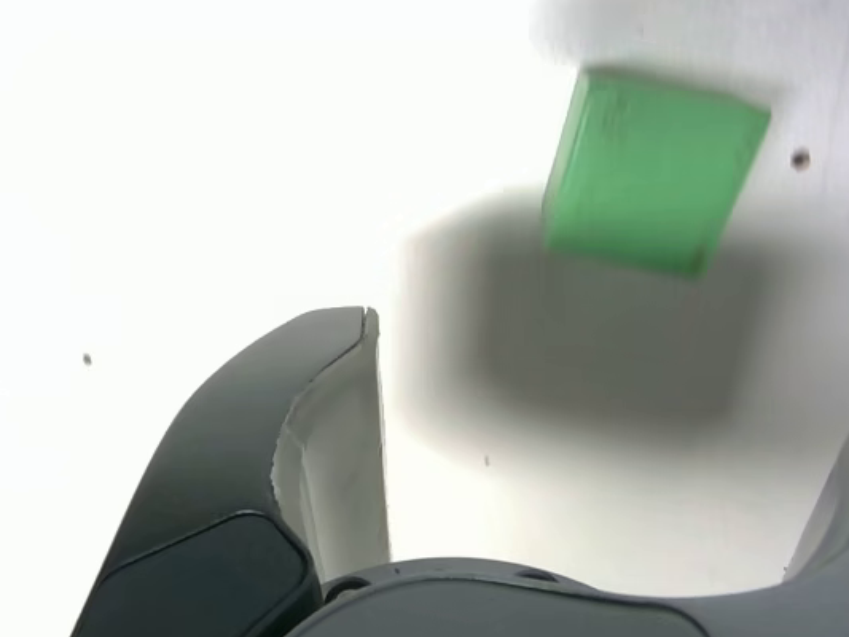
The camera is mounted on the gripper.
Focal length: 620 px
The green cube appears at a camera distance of 0.14 metres.
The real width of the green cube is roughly 0.04 metres.
